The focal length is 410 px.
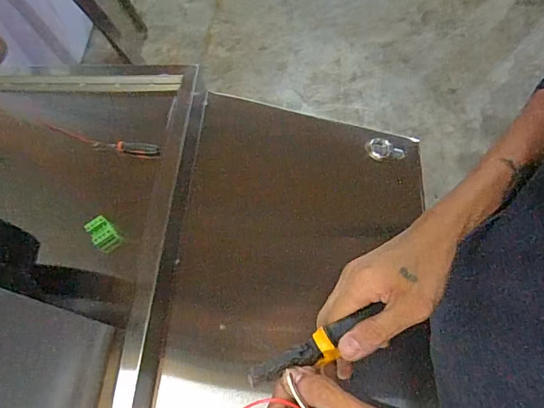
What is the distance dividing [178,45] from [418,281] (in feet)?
6.127

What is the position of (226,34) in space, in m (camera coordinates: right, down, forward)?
(-0.215, -0.793, 1.900)

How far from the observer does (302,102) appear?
172.3 cm

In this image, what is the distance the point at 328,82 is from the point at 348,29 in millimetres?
319

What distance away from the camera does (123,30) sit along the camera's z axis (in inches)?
72.80

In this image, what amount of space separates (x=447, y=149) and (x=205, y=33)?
1.190m

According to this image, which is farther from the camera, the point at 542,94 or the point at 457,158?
the point at 457,158

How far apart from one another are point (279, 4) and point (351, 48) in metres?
0.437

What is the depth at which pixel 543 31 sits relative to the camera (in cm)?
174.1

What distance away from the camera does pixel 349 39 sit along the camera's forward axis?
1845mm

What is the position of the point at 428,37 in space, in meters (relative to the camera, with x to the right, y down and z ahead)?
(0.695, -0.743, 1.798)

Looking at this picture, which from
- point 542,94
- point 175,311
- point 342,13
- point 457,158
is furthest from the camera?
point 342,13

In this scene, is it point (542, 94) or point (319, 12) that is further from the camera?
point (319, 12)

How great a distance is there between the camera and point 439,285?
1.055ft

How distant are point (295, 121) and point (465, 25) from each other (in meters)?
1.592

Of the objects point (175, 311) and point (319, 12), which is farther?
point (319, 12)

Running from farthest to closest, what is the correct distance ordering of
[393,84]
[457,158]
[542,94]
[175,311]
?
[393,84] → [457,158] → [175,311] → [542,94]

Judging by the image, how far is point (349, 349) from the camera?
1.049ft

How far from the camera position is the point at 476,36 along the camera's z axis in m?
1.765

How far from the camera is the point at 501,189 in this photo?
1.183 feet

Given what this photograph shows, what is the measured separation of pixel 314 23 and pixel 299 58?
0.221 metres

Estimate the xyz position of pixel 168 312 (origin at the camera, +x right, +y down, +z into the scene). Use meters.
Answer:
(-0.140, 0.147, 0.550)

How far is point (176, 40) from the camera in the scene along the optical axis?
192.4 centimetres
